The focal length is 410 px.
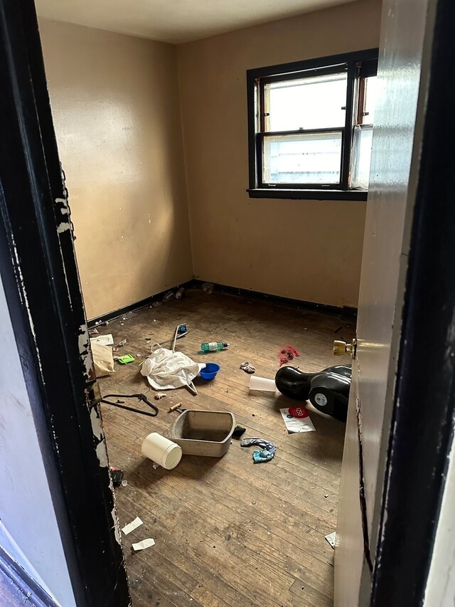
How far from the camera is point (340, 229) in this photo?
3.54 metres

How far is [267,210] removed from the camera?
12.8 ft

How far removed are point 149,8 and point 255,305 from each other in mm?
2576

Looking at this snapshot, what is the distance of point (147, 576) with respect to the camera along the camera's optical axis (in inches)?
60.7

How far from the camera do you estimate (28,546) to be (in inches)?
53.4

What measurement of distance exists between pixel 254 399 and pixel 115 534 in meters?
1.50

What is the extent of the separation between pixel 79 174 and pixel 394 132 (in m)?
3.39

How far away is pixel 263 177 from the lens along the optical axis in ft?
12.9

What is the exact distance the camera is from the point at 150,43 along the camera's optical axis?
3.76 metres

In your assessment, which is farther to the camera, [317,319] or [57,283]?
[317,319]

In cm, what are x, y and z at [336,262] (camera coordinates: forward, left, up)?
(367, -97, 36)

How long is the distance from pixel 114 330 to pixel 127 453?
1.70 m

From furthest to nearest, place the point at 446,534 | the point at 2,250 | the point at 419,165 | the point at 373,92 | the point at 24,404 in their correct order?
1. the point at 373,92
2. the point at 24,404
3. the point at 2,250
4. the point at 446,534
5. the point at 419,165

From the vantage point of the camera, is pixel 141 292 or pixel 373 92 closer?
pixel 373 92

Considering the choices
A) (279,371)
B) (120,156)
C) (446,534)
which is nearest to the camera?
(446,534)

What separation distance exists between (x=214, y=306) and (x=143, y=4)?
251cm

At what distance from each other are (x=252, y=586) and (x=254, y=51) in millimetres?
3795

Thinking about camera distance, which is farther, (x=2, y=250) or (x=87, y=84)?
(x=87, y=84)

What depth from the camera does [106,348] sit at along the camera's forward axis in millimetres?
3123

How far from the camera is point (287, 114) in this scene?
3588 mm

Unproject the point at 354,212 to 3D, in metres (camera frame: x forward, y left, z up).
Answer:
(3.42, -1.05, 0.76)

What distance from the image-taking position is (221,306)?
4156 millimetres

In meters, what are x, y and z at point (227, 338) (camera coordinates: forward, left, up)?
(3.46, 0.00, -0.29)
